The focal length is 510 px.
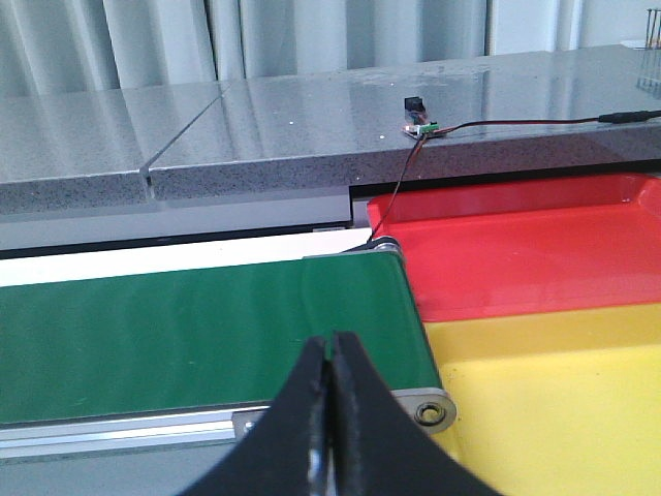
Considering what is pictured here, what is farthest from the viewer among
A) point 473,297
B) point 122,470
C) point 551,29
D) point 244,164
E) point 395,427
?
point 551,29

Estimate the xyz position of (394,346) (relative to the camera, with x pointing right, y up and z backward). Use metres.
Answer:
(0.039, -0.064, -0.296)

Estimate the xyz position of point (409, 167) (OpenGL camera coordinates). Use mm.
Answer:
(91, 75, -561)

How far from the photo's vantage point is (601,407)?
12.85 inches

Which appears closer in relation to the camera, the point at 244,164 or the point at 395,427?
the point at 395,427

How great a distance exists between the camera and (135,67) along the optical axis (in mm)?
1166

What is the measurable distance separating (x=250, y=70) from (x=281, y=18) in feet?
0.454

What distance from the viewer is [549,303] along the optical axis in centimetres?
43.4

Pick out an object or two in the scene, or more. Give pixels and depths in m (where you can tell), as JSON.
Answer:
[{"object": "red tray", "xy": [537, 253], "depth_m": 0.513}, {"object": "yellow tray", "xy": [558, 404], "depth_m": 0.332}, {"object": "wire", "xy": [414, 154]}]

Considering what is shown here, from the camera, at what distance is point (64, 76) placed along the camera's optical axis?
120.1 centimetres

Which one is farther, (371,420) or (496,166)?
(496,166)

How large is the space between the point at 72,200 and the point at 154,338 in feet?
1.040

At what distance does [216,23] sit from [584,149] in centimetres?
85.2

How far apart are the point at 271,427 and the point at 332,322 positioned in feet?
0.813

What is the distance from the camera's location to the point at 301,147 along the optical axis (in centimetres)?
59.4

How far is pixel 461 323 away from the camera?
14.65 inches

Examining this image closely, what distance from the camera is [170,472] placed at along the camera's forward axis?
0.953ft

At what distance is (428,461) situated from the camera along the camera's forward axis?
0.220ft
